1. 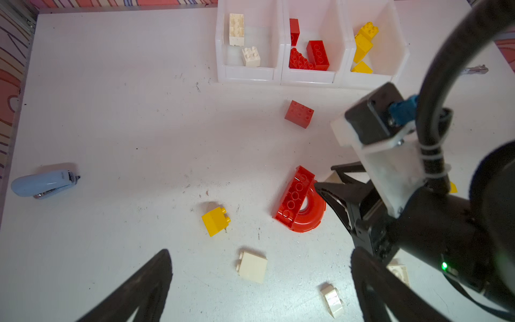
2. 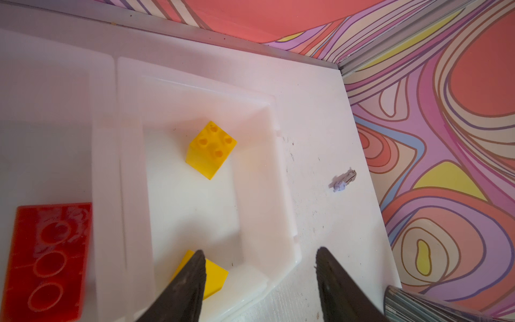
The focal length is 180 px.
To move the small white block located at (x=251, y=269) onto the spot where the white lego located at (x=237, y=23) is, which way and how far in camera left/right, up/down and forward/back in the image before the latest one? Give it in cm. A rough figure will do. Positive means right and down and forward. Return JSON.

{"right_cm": -4, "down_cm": -43, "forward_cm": 12}

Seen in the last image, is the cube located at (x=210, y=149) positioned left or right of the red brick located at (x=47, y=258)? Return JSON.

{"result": "right"}

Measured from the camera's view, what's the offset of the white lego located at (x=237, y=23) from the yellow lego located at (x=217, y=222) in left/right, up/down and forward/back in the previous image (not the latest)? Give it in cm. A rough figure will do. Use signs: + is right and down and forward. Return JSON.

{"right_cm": 2, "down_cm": -36, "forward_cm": 11}

